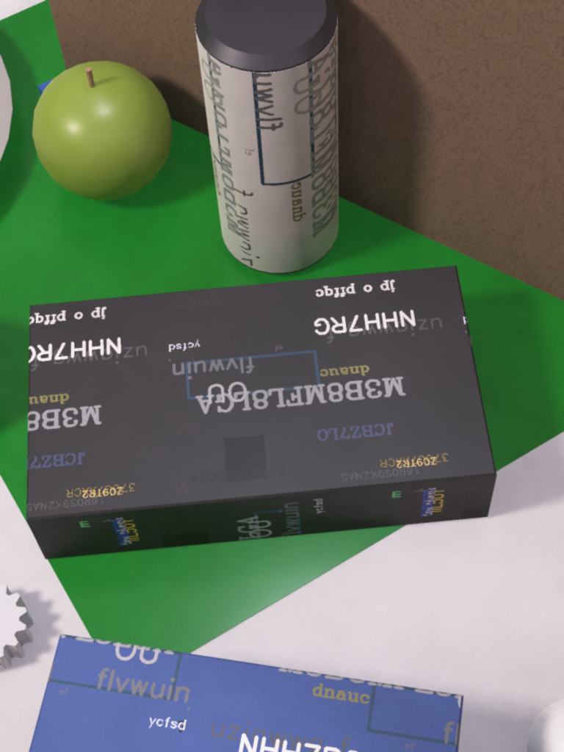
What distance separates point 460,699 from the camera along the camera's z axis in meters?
0.418

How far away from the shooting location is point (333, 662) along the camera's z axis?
0.492 meters

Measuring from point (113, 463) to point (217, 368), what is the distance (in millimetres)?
56

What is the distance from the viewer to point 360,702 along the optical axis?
41.9cm

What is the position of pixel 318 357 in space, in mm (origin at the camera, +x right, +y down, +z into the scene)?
(14, -7, 516)

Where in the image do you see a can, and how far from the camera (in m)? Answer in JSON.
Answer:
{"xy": [272, 127], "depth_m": 0.497}

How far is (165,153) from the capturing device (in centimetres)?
58.9

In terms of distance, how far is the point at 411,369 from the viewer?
512 millimetres

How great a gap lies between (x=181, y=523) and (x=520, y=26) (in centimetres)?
22.1

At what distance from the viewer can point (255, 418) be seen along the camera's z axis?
503 millimetres

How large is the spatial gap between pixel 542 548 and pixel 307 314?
5.16 inches

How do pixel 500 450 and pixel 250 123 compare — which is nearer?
pixel 250 123

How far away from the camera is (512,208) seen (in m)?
0.542

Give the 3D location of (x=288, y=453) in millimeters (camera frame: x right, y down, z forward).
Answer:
(2, 29, 495)

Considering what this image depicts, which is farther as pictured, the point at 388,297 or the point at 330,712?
the point at 388,297

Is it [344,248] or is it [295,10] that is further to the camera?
[344,248]

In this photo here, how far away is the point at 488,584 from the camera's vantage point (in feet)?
1.657
